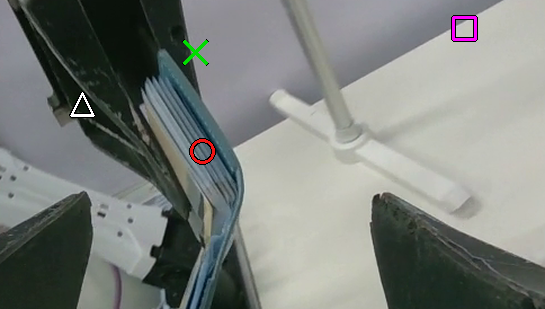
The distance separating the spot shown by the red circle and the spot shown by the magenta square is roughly 67.1 cm.
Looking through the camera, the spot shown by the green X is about 73.0 cm away.
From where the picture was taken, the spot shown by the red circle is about 18.6 cm away.
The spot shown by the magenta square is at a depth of 74.9 cm.
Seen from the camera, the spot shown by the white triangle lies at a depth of 23.7 cm.
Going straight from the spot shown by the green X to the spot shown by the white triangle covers 51.0 cm.
